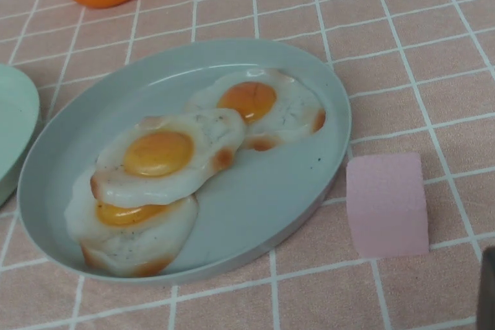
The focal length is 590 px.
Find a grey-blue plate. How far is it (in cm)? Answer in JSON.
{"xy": [263, 197], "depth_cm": 31.1}
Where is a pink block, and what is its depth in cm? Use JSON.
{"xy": [386, 193], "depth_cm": 25.3}
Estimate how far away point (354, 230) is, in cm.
25.9
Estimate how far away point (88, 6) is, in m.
0.496
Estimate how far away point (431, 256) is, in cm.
27.1
